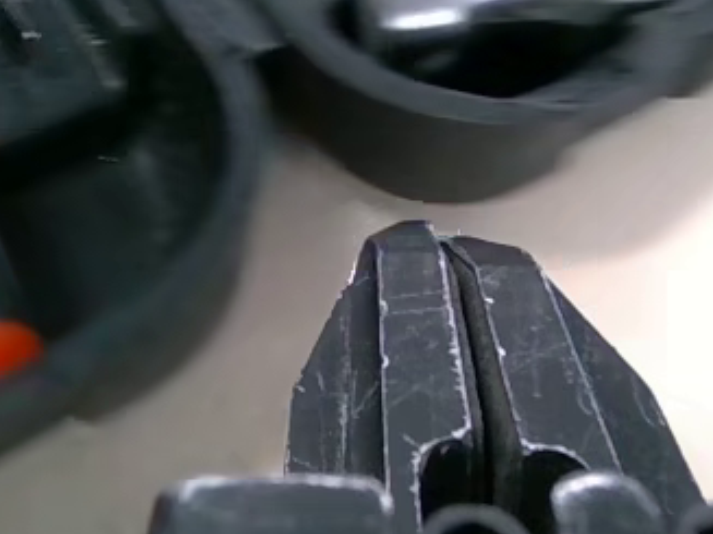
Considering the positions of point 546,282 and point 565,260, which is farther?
point 565,260

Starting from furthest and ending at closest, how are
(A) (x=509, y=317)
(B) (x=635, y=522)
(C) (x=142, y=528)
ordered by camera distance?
(C) (x=142, y=528) → (A) (x=509, y=317) → (B) (x=635, y=522)

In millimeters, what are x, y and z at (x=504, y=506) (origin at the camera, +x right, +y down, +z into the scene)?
(11, 18, 65)

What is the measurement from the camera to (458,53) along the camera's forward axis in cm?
13.6

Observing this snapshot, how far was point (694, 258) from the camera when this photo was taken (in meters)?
0.14

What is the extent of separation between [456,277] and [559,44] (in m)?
0.07

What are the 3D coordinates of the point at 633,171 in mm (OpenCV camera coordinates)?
(47, -16, 143)

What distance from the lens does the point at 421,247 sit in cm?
8.6

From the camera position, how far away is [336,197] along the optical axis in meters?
0.14

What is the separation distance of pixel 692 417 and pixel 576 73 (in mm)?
54

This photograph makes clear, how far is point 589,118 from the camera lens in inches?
5.00

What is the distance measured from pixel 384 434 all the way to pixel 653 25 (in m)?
0.09

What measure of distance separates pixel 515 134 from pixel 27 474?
8.3 centimetres

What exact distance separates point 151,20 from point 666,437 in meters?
0.09

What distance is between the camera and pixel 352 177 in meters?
0.15

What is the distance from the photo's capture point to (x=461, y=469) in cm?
6.5

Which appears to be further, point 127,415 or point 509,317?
point 127,415

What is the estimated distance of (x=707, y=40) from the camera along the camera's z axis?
135 millimetres

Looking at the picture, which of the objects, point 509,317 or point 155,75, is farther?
point 155,75

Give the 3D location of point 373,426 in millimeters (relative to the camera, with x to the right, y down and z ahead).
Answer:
(1, 12, 67)

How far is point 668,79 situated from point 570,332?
0.07 meters

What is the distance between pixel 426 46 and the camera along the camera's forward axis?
0.13 m

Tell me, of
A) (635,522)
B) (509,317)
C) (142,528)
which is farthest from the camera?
(142,528)
